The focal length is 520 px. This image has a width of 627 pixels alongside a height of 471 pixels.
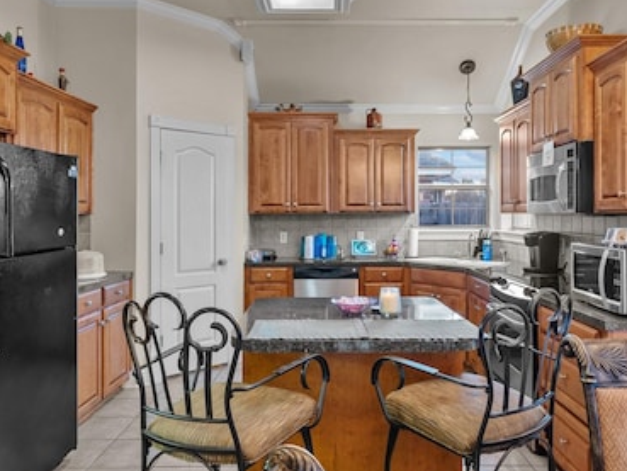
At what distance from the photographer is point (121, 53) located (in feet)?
13.8

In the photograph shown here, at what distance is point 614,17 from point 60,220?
11.5ft

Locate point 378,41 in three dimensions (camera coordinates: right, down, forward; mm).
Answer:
(642, -1902, 5078)

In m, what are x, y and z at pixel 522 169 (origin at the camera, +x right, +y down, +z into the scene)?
(1.67, -0.53, 4.08)

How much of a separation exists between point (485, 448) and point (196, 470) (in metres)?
1.87

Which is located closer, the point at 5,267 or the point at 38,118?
the point at 5,267

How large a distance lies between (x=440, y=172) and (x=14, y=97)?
14.4 feet

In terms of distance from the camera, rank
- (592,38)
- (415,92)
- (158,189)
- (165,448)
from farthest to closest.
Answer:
(415,92) → (158,189) → (592,38) → (165,448)

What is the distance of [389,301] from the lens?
2.37 metres

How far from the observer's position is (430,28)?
485 cm

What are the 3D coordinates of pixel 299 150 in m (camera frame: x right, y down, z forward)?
(-0.14, -0.91, 5.60)

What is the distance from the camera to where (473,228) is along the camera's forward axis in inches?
235

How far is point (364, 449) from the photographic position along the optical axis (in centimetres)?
211

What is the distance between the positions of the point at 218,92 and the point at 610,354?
13.1 ft

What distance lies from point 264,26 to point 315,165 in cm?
149

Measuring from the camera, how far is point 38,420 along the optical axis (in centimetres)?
259

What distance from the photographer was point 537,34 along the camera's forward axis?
14.9ft

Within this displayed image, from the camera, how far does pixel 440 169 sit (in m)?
6.06

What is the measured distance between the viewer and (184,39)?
14.8 ft

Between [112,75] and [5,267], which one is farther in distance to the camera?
[112,75]

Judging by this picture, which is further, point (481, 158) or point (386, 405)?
point (481, 158)

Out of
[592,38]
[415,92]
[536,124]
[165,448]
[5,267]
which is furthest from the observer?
[415,92]

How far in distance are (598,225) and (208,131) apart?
3.20 metres
